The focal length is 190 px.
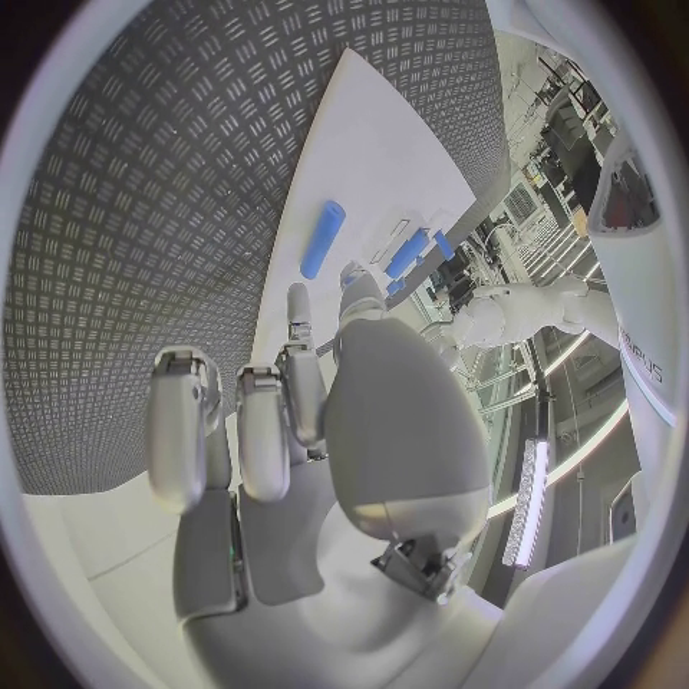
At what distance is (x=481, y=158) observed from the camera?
16.6cm

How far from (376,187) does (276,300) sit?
0.387ft

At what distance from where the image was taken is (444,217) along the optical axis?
251 mm

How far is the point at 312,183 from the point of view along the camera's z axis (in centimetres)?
9.8

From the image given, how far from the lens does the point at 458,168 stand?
0.162m

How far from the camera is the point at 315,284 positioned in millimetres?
197

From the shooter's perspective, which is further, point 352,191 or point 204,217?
point 352,191

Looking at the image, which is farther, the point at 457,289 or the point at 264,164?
the point at 457,289

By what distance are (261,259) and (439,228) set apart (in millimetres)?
291

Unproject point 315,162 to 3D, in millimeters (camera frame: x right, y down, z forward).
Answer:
(-13, -80, 88)

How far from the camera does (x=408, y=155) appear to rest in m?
0.113

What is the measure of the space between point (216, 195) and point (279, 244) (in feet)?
0.181

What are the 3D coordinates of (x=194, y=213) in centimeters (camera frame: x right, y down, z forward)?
(-6.8, -5.0, 6.8)

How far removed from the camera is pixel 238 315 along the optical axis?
0.156m

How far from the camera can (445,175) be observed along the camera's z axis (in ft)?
0.527

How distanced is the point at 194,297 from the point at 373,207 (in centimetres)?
14.8

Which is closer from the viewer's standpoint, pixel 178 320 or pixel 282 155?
pixel 282 155

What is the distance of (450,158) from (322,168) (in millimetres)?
148

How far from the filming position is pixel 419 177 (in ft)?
0.463

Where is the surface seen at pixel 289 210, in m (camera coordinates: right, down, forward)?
(-0.030, -0.066, 0.106)

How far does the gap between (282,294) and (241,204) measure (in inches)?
3.57

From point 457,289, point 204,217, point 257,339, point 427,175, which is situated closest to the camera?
point 204,217

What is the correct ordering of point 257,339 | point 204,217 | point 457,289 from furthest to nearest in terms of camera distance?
point 457,289 → point 257,339 → point 204,217
